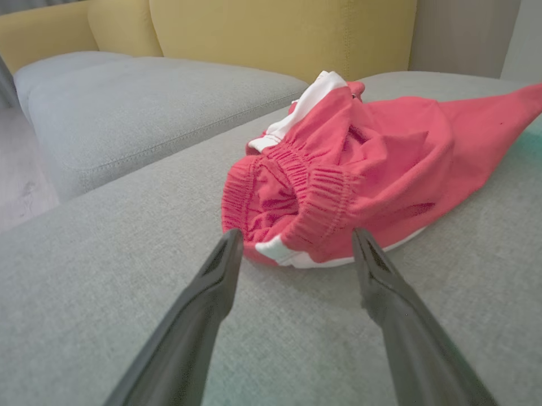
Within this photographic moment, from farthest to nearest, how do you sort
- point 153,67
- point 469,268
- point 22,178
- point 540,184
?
point 22,178, point 153,67, point 540,184, point 469,268

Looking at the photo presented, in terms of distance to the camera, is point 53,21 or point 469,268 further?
point 53,21

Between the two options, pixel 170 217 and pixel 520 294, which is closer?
pixel 520 294

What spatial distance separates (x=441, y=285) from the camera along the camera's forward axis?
0.435 feet

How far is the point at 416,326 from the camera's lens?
0.07 meters

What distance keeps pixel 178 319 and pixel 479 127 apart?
0.768 feet

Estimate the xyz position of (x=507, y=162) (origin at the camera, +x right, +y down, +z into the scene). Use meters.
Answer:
(0.195, -0.034, 0.209)

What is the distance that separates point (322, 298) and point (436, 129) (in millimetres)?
130

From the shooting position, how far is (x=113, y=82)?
0.76m

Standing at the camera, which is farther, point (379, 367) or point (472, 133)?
point (472, 133)

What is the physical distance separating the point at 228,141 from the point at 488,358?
0.30 m

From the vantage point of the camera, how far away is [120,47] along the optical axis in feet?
5.66

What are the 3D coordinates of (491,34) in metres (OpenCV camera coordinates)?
(0.550, -0.425, 0.640)

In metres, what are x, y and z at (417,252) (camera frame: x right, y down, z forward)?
(0.084, 0.028, 0.149)

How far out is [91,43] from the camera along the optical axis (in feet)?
6.92

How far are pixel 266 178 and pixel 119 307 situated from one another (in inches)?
4.16

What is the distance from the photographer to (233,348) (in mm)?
122

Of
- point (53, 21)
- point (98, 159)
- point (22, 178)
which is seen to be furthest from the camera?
point (53, 21)

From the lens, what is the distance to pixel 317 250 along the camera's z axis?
0.419 feet

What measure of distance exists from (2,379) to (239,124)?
1.618 ft

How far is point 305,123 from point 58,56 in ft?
7.99

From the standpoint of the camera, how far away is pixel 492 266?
0.450 feet

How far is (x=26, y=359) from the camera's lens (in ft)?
0.44
